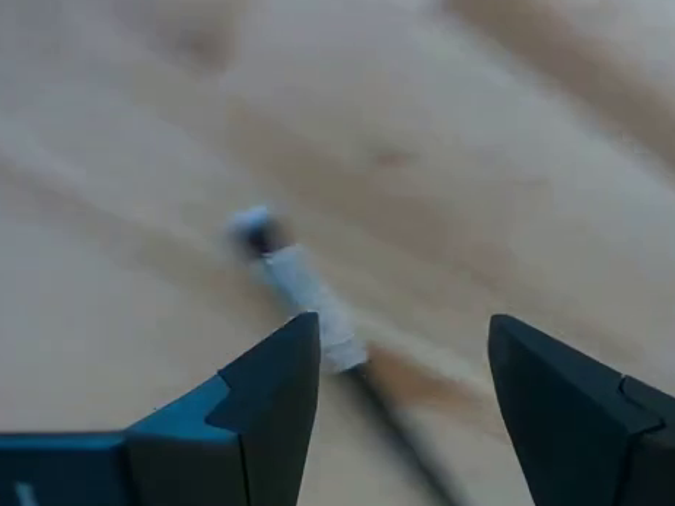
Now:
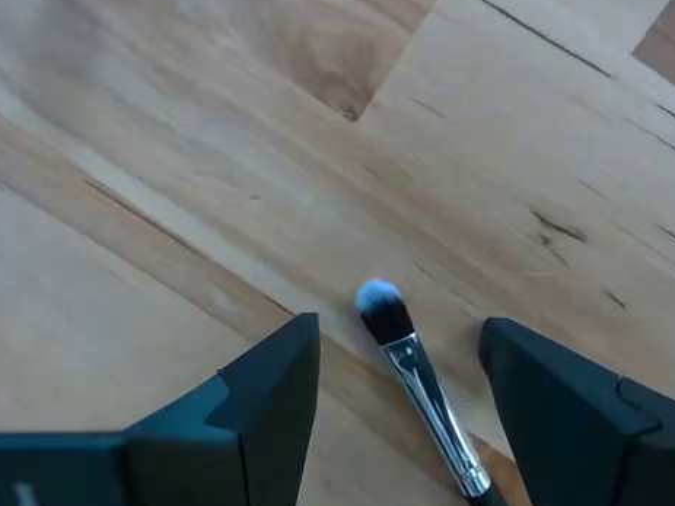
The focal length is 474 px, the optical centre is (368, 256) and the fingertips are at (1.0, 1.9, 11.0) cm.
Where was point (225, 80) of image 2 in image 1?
[91, 40]
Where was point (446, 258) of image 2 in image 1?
[305, 183]
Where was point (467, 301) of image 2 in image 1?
[325, 215]
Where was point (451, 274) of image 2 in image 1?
[310, 197]
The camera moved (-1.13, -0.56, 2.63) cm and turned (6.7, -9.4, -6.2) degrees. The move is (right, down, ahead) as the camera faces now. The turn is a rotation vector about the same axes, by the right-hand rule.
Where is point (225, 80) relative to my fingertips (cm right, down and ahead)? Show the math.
Same point in image 1: (91, 40)
Lens distortion: small, but the shift is too small to rely on once the turn is undone
Depth by eye ≈ 10.2 cm
Right of the camera = (x - centre x) × depth / focal length = (225 - 368) × 10.2 / 474 = -3.1 cm
Down from the camera = (y - centre y) × depth / focal length = (80 - 256) × 10.2 / 474 = -3.8 cm
From the fingertips = (right, down, depth) - fingertips = (-3.1, -3.8, 10.2) - (1.0, 1.9, 11.0) = (-4.1, -5.7, -0.8) cm
Would the fingertips close on that exact spot? no
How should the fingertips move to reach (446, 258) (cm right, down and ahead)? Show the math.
Same point in image 1: (305, 183)
Lens distortion: small
Without the rotation = (305, 183) rotated by (-6.7, 9.4, 6.2) degrees = (388, 237)
Shift in x = 388 - 446 = -58 px
Pixels from centre = 388 - 368 = 20 px
Depth = (focal length × move right - pixels from centre × move ahead) / shift = (474 × (-1.13) - 20 × 2.63) / (-58) = (-535.62 - 52.6) / (-58) = -588.22 / (-58) = 10.1 cm
Right of the camera = (x - centre x) × depth / focal length = (446 - 368) × 10.1 / 474 = 1.7 cm
Down from the camera = (y - centre y) × depth / focal length = (258 - 256) × 10.1 / 474 = 0.0 cm
From the fingertips = (right, down, depth) - fingertips = (1.7, 0.0, 10.1) - (1.0, 1.9, 11.0) = (0.7, -1.9, -0.9) cm
Would the fingertips close on that exact spot? no
